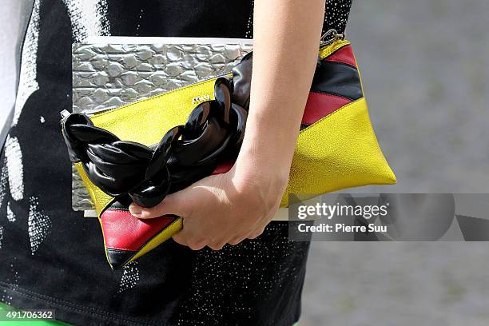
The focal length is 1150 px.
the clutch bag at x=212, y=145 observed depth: 108 centimetres
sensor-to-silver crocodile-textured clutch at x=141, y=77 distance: 114 centimetres
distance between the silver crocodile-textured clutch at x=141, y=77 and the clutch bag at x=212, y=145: 12 centimetres
